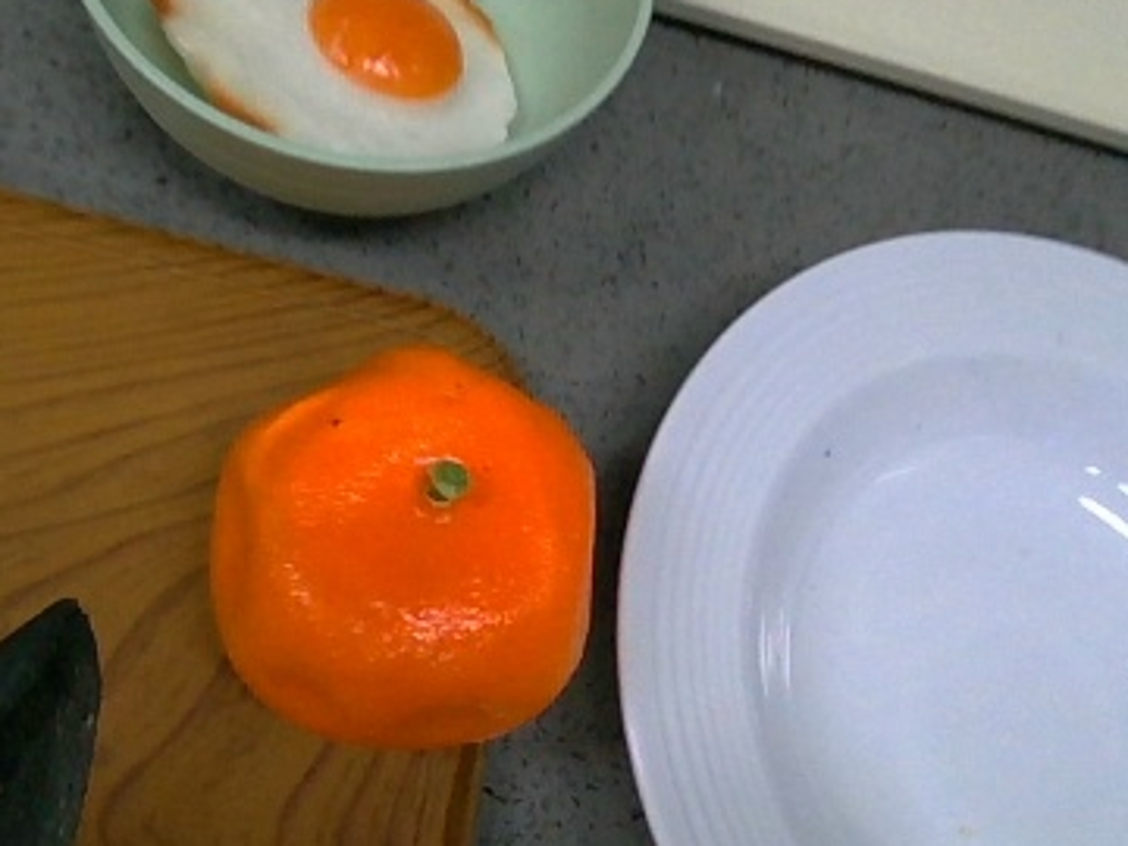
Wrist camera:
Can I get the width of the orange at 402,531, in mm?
About 68mm
